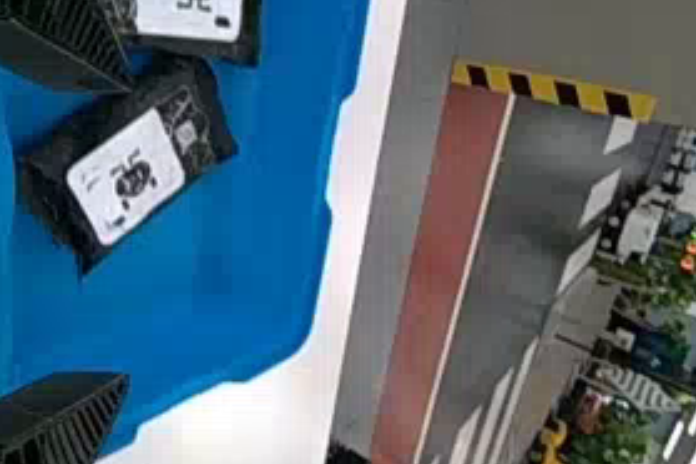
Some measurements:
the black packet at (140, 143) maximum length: 13.1 cm
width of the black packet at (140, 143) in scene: 7.1 cm
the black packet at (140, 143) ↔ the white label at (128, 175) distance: 1.9 cm
